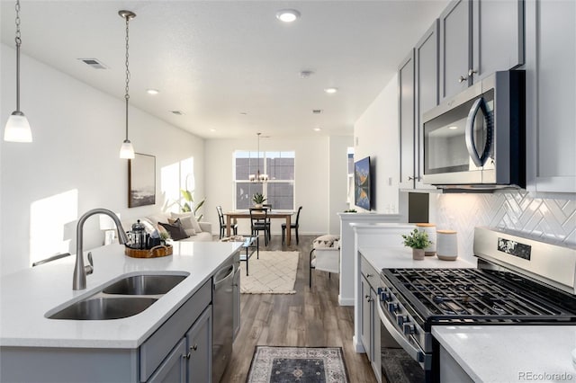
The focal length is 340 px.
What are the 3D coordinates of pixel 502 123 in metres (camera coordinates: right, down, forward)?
(0.79, -0.25, 1.25)

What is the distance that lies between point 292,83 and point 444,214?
2.48m

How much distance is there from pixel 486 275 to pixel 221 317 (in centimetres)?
165

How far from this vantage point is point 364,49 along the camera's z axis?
10.3ft

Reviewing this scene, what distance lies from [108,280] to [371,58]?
297cm

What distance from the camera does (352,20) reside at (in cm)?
257

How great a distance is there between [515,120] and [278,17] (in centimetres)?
187

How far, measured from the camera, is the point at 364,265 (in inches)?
99.6

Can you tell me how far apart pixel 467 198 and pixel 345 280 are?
211 centimetres

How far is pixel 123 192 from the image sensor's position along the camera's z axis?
533 cm

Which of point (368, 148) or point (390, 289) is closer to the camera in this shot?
point (390, 289)

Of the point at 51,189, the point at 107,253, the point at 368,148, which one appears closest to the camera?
the point at 107,253

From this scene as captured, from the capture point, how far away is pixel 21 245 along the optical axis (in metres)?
3.38

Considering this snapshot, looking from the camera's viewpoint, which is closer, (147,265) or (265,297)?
(147,265)

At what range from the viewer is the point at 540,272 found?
1.40m

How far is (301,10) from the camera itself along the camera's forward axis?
2424mm

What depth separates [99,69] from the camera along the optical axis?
3.78 metres

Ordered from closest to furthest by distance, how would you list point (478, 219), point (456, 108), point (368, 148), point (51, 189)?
point (456, 108) → point (478, 219) → point (51, 189) → point (368, 148)

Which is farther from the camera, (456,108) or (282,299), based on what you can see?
(282,299)

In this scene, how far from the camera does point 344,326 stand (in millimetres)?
3420

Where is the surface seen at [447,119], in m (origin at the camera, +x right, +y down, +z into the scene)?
(0.81, -0.37, 1.71)

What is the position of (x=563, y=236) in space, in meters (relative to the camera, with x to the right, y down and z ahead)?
(1.13, 0.18, 1.38)

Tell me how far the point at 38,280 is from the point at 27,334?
2.56 feet
